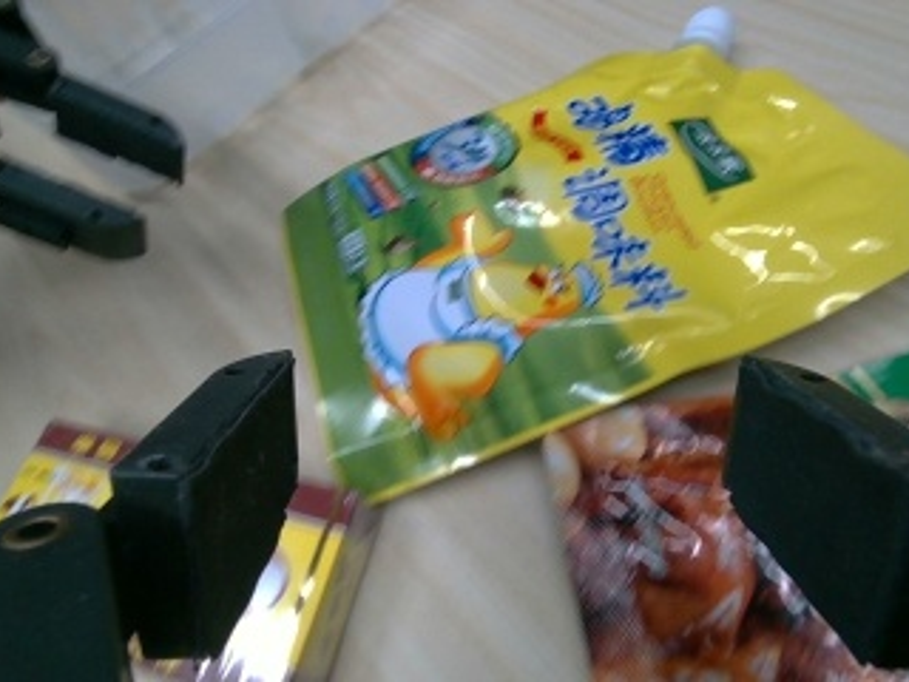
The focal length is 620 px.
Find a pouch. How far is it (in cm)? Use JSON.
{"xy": [603, 240], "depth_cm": 20.4}
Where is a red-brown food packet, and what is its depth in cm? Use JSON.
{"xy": [660, 569], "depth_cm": 15.8}
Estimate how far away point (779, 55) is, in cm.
24.9
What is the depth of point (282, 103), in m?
0.312
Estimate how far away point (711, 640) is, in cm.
14.6
